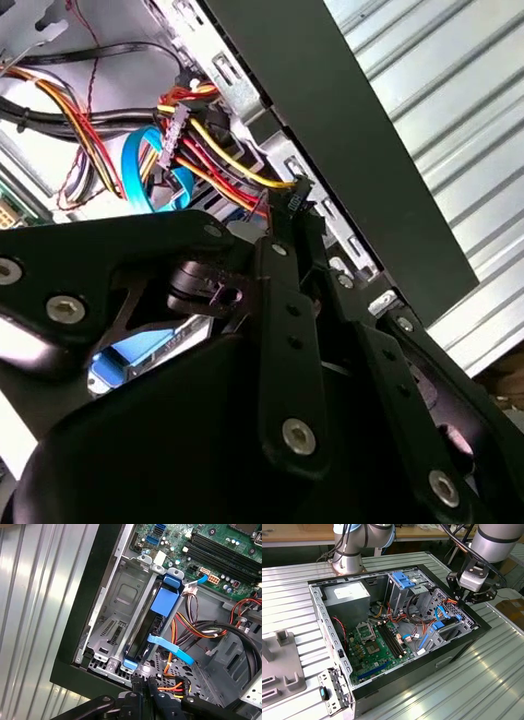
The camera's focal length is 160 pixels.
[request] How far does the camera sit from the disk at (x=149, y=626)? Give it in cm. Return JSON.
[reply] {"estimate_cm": 18.6}
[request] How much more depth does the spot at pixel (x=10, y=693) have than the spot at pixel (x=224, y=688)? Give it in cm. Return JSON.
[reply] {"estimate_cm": 15.9}
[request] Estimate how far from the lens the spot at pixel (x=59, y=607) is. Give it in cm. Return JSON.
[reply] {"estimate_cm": 35.4}
